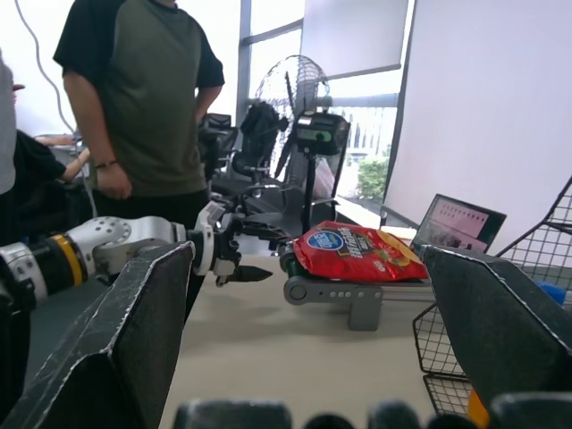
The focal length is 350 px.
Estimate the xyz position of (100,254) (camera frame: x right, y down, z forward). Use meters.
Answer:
(-0.197, 0.043, 0.379)

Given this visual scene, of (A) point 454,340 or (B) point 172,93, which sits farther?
(B) point 172,93

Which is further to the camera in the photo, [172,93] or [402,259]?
[172,93]

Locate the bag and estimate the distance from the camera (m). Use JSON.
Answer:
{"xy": [353, 252], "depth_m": 0.499}

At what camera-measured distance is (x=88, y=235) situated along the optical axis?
0.381m

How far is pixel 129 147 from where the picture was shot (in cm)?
101.1

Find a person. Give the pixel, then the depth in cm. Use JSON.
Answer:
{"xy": [143, 99], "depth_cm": 98.0}

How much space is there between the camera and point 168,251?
8.6cm

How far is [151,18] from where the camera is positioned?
96.7 centimetres

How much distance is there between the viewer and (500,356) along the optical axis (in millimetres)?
70

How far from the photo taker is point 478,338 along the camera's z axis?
77 mm

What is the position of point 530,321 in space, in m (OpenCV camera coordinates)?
(0.045, 0.019, 0.064)

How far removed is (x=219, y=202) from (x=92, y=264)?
197 mm

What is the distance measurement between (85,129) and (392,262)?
33.41 inches

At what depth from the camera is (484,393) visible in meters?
0.074

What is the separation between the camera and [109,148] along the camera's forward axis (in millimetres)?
945

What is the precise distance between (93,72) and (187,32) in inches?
11.48

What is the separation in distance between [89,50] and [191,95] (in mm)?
283

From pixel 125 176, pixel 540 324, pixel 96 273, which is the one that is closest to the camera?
pixel 540 324
